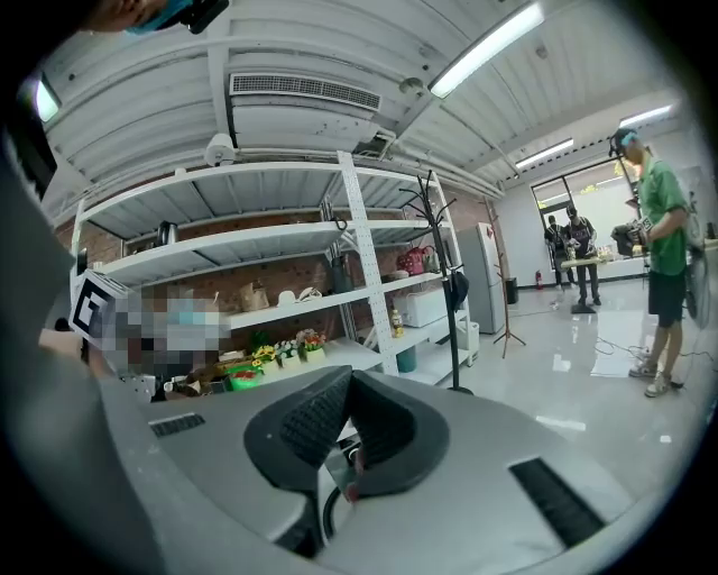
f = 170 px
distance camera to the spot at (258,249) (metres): 1.05
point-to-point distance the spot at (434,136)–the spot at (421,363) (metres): 2.93
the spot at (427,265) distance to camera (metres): 1.42
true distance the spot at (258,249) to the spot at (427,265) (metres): 1.35
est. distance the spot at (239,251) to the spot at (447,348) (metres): 2.05
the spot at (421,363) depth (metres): 1.49
